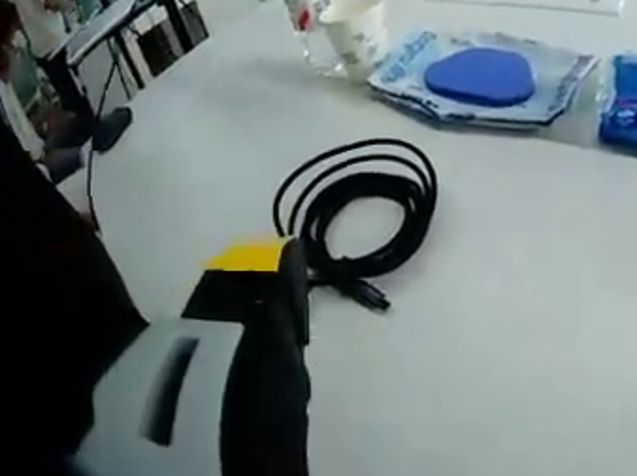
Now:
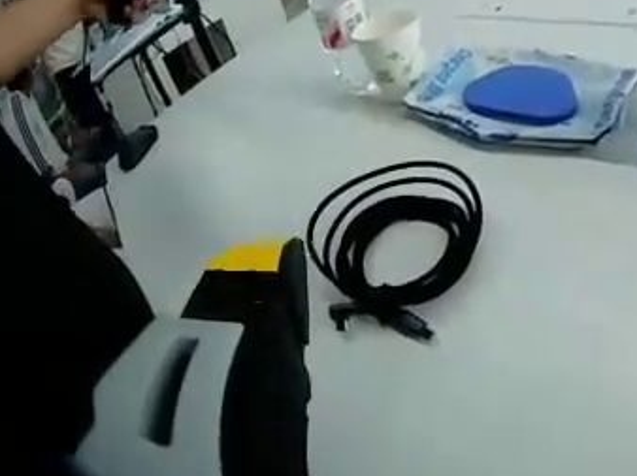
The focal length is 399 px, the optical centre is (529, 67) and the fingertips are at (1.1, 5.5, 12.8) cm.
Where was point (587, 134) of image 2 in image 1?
[540, 116]
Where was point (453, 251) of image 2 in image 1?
[409, 225]
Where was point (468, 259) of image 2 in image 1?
[423, 234]
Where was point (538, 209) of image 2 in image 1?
[492, 188]
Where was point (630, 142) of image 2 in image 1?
[581, 124]
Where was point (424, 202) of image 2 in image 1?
[383, 178]
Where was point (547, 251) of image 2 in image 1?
[499, 227]
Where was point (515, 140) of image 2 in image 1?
[472, 120]
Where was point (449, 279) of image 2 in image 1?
[405, 252]
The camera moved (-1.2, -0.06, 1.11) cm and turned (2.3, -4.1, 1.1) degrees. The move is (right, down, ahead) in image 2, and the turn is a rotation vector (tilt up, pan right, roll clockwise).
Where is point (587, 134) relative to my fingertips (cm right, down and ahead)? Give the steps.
Same point in image 1: (540, 116)
Lens distortion: small
Without the rotation = (540, 116) rotated by (-2.3, 4.1, -1.1) degrees = (570, 132)
Shift in x = 570 - 587 = -17 px
Pixels from centre = 570 - 529 = 41 px
Depth = (focal length × move right - pixels from centre × move ahead) / shift = (399 × (-1.2) - 41 × 1.11) / (-17) = (-478.8 - 45.51) / (-17) = -524.31 / (-17) = 30.8 cm
Right of the camera = (x - centre x) × depth / focal length = (587 - 529) × 30.8 / 399 = 4.5 cm
Down from the camera = (y - centre y) × depth / focal length = (134 - 67) × 30.8 / 399 = 5.2 cm
Offset = (right, down, depth) - fingertips = (4.5, 5.2, 30.8) - (1.1, 5.5, 12.8) = (3.4, -0.3, 18.0) cm
Between the fingers? no
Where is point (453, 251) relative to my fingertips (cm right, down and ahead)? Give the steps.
Same point in image 1: (409, 225)
Lens distortion: too large to triangulate
Estimated depth ≈ 23.3 cm
Right of the camera ≈ -4.9 cm
Down from the camera ≈ 11.8 cm
Offset = (right, down, depth) - fingertips = (-4.9, 11.8, 23.3) - (1.1, 5.5, 12.8) = (-6.0, 6.3, 10.5) cm
Between the fingers? no
